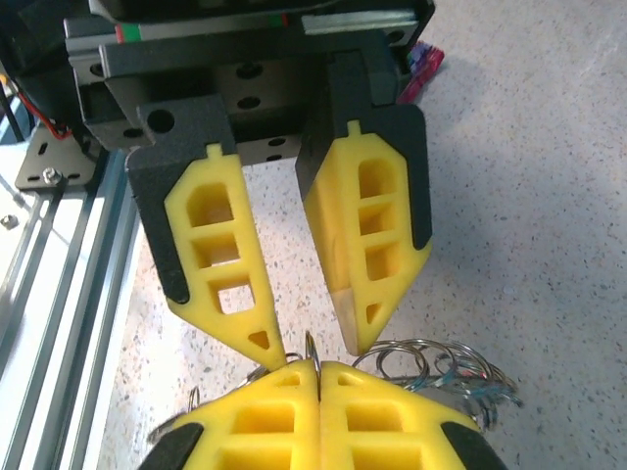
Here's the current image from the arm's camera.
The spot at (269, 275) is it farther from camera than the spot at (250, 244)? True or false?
True
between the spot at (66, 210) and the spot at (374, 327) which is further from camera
The spot at (66, 210)
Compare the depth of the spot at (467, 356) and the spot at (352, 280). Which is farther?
The spot at (467, 356)
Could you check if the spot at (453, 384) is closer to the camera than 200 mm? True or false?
False
